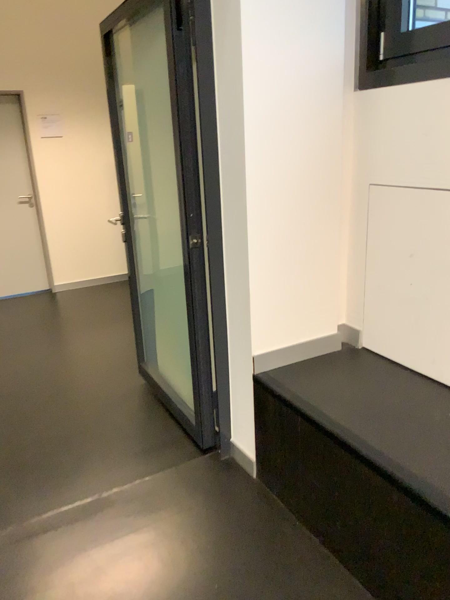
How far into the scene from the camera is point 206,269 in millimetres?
2088

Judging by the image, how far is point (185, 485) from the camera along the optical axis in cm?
211

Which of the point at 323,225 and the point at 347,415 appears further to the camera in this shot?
the point at 323,225

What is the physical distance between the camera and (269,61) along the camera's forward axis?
1.69 m

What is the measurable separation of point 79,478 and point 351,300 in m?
1.45

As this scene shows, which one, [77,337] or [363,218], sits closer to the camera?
[363,218]

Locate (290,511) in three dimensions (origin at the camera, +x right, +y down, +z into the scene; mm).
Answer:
(253, 826, 1886)

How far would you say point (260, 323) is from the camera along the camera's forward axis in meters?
1.95

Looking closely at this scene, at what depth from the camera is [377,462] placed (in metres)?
1.44

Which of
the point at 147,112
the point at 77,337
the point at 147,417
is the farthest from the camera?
the point at 77,337

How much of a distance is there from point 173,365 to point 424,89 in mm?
1751

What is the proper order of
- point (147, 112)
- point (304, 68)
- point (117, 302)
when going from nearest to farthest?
1. point (304, 68)
2. point (147, 112)
3. point (117, 302)

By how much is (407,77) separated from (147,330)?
6.51ft

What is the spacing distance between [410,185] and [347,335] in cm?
70

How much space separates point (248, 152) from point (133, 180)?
114cm

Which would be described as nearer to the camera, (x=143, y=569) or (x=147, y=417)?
(x=143, y=569)

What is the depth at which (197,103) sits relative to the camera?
75.4 inches

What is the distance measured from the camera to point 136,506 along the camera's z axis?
2.00 meters

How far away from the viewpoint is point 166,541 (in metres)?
1.81

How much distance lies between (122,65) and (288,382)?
6.04 feet

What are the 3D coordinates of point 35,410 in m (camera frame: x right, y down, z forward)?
(-1.10, 0.68, 2.90)

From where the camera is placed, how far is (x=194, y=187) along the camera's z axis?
6.60 feet

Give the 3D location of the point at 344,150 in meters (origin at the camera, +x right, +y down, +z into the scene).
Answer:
(0.48, -0.57, 1.97)
